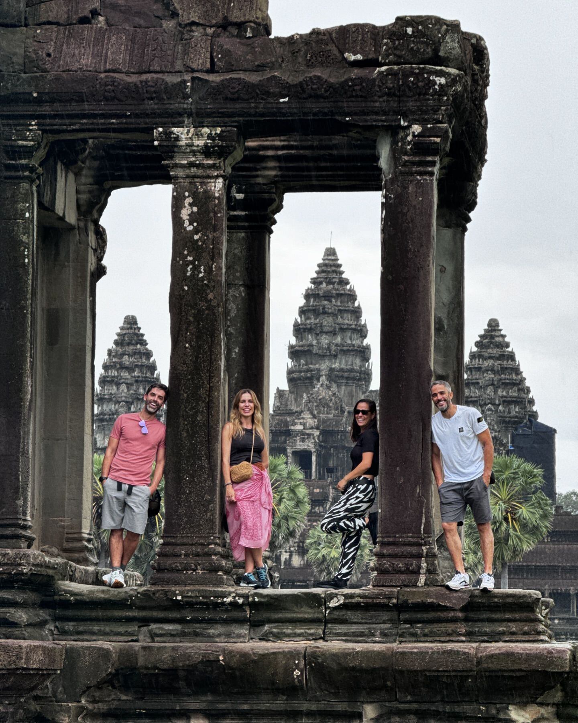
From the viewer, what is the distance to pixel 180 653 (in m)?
13.5

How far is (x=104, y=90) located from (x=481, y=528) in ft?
16.3

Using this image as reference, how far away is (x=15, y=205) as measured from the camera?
1470 centimetres

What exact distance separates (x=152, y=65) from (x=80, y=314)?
3211 mm

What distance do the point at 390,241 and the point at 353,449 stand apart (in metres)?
1.91

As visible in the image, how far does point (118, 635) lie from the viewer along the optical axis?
544 inches

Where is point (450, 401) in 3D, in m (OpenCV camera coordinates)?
(1.35, 0.34, 14.03)

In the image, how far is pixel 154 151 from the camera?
16.4m

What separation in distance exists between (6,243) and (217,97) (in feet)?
7.37

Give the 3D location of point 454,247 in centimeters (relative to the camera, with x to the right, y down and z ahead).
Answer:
(163, -112, 1644)

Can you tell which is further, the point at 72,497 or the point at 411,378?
the point at 72,497

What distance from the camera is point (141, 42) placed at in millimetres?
14562

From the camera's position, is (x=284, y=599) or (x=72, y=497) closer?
(x=284, y=599)

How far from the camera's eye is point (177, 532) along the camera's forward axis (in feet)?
46.0

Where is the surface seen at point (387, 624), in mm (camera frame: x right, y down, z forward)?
(793, 2127, 13500)

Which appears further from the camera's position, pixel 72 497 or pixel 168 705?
pixel 72 497

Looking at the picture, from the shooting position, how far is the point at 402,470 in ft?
45.7

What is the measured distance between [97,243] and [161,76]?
127 inches

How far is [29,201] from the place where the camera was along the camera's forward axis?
580 inches

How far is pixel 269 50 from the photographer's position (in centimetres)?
1445

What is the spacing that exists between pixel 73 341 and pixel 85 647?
4.08m
